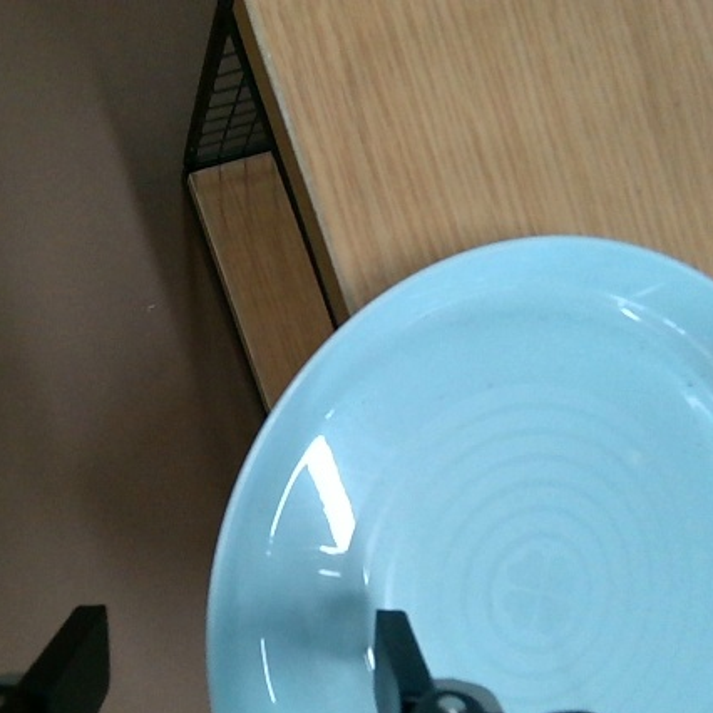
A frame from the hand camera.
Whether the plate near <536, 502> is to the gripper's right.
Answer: Yes
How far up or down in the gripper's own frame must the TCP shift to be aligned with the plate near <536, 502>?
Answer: Up 3.1 cm
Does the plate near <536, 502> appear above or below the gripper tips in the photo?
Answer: Above
